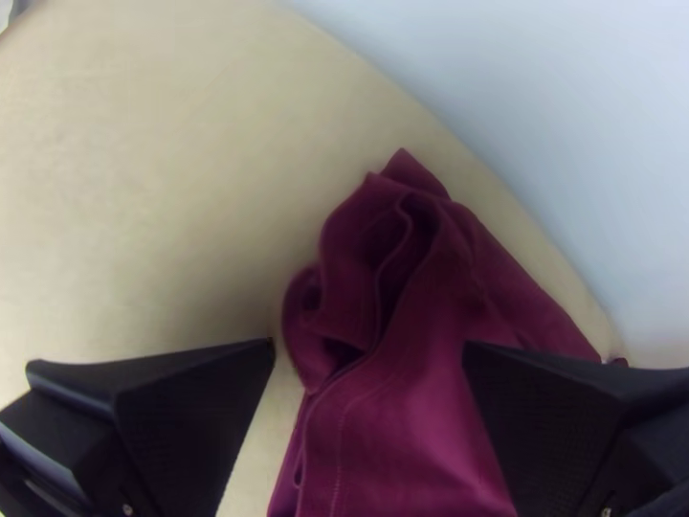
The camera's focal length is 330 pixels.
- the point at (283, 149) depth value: 14.0 centimeters
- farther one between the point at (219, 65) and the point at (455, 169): the point at (455, 169)
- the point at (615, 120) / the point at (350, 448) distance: 39.4 centimeters
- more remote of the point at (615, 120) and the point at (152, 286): the point at (615, 120)
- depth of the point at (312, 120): 15.1 centimeters
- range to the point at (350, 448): 11.6 centimeters
